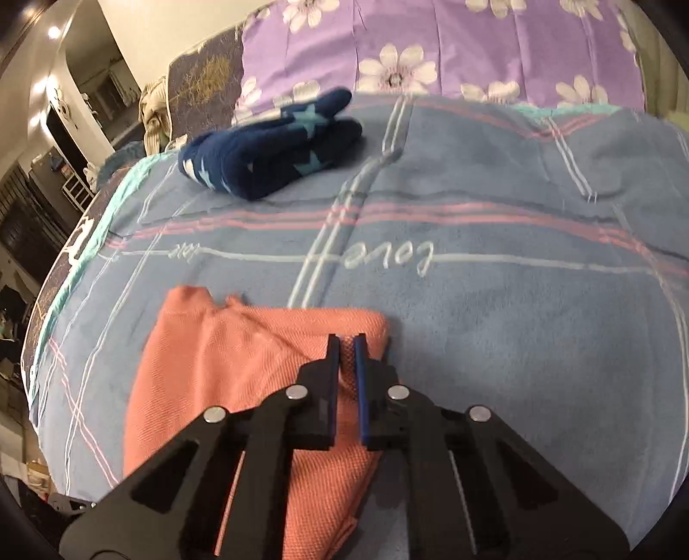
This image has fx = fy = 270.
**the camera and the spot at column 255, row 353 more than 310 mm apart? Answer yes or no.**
No

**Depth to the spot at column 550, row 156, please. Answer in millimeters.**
Approx. 307 mm

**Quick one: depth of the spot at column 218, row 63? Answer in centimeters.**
Approx. 75.6 cm

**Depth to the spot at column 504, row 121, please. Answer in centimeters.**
Approx. 36.2 cm

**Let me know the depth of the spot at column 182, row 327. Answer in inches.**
Approx. 6.8 in

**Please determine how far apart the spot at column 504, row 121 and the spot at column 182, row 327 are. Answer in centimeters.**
Approx. 56.1 cm

